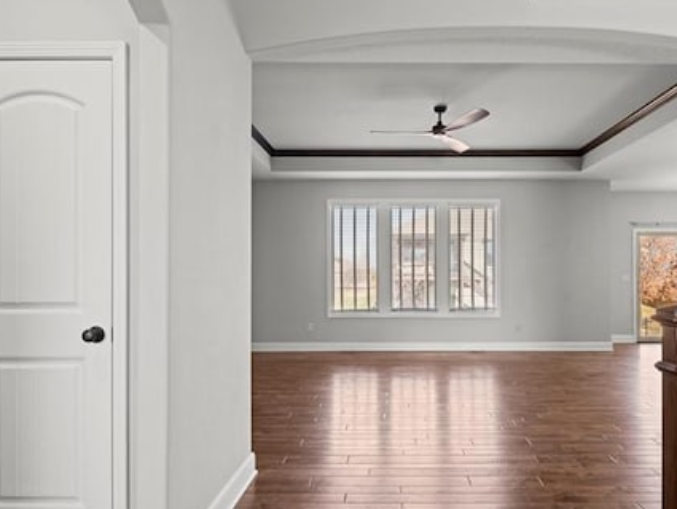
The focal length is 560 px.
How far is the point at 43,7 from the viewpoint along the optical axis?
7.74ft

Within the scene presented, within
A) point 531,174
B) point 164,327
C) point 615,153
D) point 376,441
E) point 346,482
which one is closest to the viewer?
point 164,327

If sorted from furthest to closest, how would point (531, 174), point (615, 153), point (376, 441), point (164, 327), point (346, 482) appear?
1. point (531, 174)
2. point (615, 153)
3. point (376, 441)
4. point (346, 482)
5. point (164, 327)

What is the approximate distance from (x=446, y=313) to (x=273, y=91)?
4.41m

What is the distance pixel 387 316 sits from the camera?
8367 millimetres

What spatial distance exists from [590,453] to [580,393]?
1910 millimetres

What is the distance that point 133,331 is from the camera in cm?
223

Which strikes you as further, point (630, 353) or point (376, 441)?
point (630, 353)

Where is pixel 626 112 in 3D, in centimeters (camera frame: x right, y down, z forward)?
(307, -151, 585)

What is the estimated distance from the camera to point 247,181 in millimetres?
3285

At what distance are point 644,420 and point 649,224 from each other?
6314 millimetres

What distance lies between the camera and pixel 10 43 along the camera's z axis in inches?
92.5

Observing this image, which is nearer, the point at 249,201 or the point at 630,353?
the point at 249,201

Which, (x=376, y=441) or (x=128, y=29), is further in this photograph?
(x=376, y=441)

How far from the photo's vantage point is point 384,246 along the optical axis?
27.7 ft

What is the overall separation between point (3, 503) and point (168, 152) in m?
1.56

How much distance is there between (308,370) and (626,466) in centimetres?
401

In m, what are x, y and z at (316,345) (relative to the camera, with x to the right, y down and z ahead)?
(-0.32, 1.36, 8.43)

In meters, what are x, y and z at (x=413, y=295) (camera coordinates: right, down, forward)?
(1.14, 0.63, 8.43)

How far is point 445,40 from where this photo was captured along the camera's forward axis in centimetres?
326

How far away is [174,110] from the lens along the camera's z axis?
2.13m

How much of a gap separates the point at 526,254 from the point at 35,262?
718cm

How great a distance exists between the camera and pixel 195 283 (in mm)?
2351
